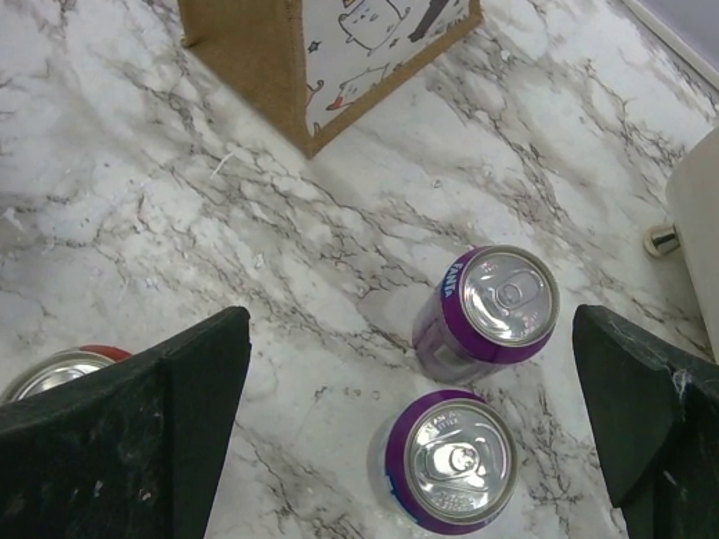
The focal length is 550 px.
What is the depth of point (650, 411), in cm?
9.8
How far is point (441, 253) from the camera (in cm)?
40.5
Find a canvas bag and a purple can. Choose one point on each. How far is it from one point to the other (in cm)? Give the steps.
Canvas bag: at (315, 11), depth ≈ 29.9 cm
Purple can: at (487, 321), depth ≈ 27.2 cm
Gap across the image ≈ 19.1 cm
Depth gap = 29.9 - 27.2 = 2.7 cm
Distance = sqrt(gap across the image^2 + depth gap^2) = sqrt(19.1^2 + 2.7^2) = 19.3 cm
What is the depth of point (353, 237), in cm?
39.5
